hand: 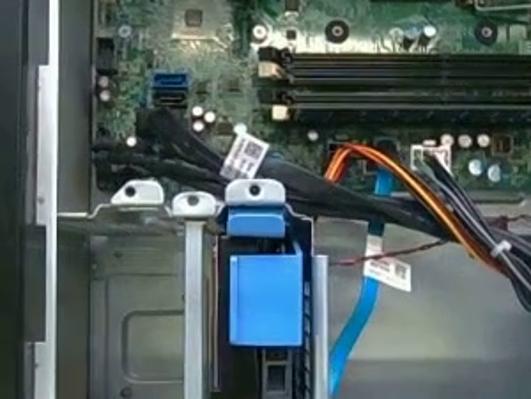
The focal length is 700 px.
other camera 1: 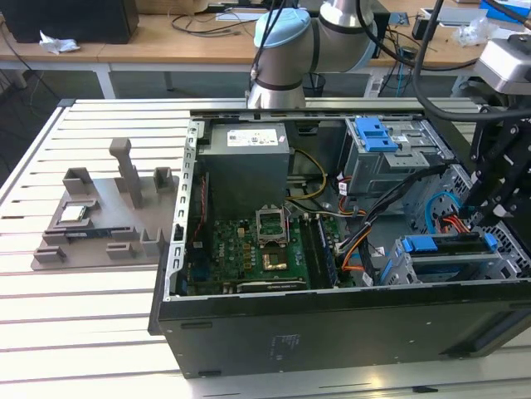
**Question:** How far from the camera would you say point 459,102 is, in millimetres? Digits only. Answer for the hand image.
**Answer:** 344

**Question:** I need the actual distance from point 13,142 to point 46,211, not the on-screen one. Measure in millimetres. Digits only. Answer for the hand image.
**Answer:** 21

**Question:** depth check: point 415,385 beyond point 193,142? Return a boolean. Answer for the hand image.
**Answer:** True

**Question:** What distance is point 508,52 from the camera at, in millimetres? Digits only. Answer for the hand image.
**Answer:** 357

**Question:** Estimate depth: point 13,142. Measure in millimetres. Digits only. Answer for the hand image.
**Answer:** 187

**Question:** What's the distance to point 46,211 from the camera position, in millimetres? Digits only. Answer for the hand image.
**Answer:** 192

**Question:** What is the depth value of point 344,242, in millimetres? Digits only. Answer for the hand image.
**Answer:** 348

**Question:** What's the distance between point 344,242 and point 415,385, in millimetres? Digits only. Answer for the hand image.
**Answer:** 85

